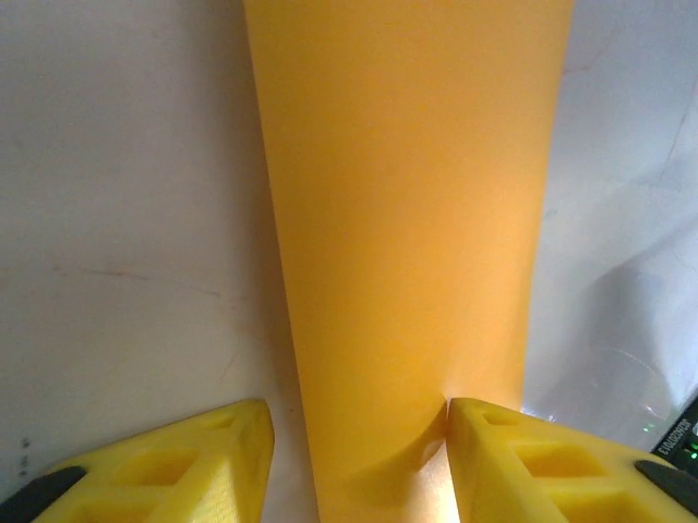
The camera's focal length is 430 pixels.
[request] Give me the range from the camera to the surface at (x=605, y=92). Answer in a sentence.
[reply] The picture puts the surface at (x=605, y=92) at a depth of 5.5 inches.
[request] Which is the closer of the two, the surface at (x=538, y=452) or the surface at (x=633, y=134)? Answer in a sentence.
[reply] Comparing how far the surface at (x=538, y=452) and the surface at (x=633, y=134) are from the camera, the nearer is the surface at (x=538, y=452).
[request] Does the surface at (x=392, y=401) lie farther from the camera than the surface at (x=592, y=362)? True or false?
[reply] false
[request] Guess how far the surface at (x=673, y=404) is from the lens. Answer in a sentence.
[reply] From where the picture was taken, the surface at (x=673, y=404) is about 12.3 inches away.
